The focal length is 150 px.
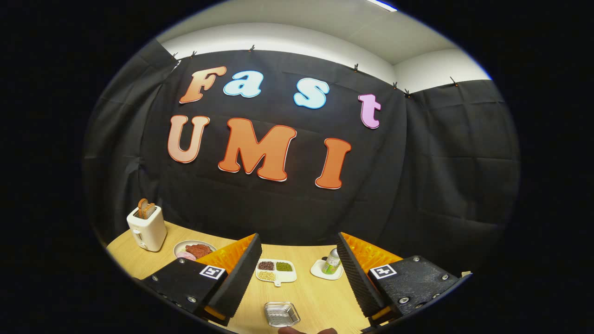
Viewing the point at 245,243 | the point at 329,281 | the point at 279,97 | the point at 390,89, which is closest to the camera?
the point at 245,243

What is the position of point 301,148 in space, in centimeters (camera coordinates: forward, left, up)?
(72.7, -0.3, 13.9)

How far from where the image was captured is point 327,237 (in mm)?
811

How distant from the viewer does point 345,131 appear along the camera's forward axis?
29.67 inches

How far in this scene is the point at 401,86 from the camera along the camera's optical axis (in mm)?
823

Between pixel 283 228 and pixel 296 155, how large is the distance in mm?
442

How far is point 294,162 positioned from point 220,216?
1.684 feet

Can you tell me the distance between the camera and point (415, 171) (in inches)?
30.09

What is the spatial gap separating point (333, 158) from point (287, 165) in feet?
0.783

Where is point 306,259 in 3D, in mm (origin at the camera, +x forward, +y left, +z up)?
(581, -25, -445)

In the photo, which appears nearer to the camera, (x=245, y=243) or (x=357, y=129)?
(x=245, y=243)

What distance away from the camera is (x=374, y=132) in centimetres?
78.3

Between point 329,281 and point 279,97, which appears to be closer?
point 329,281

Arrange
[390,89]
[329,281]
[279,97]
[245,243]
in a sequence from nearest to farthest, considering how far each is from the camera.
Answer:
[245,243], [329,281], [279,97], [390,89]

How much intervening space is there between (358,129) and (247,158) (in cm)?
61.2

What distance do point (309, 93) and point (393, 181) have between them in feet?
2.536

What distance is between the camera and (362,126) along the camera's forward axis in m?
0.766

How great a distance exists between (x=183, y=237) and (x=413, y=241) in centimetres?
129.4

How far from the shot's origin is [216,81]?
607mm

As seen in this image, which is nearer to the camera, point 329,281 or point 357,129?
point 329,281

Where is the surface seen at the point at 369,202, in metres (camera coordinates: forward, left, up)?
(0.826, -0.409, -0.200)

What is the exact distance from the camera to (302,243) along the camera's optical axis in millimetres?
790

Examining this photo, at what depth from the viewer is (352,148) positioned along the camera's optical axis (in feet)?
2.529
